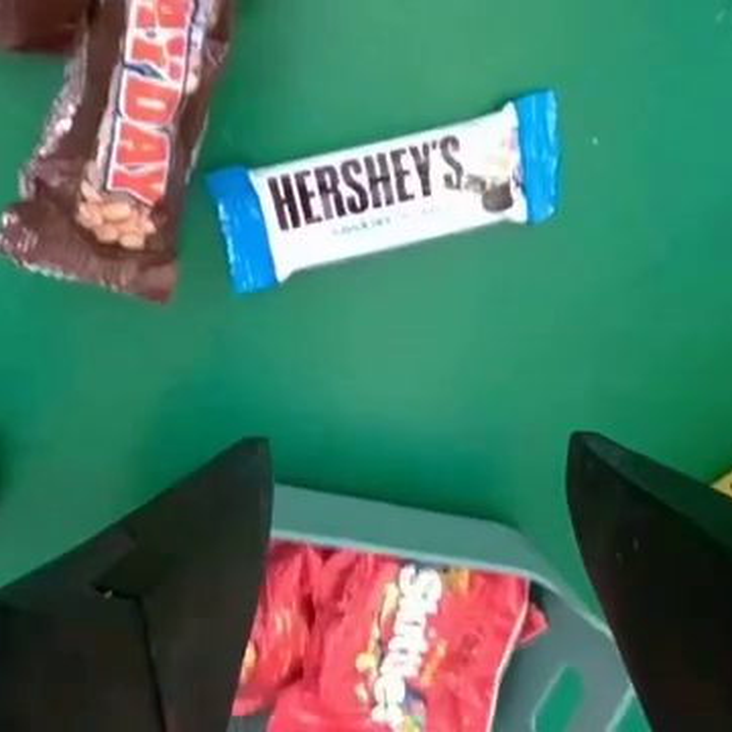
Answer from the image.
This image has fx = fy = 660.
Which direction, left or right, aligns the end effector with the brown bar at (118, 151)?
Left.
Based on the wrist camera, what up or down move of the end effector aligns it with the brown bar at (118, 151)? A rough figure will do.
49 mm up.
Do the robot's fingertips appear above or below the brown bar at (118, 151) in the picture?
Below.
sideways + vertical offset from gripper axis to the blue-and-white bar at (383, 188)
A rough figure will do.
3 mm left; 38 mm up.
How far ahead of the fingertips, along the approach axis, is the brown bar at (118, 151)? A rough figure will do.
~60 mm.
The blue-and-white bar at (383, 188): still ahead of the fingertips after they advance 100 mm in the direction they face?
No.
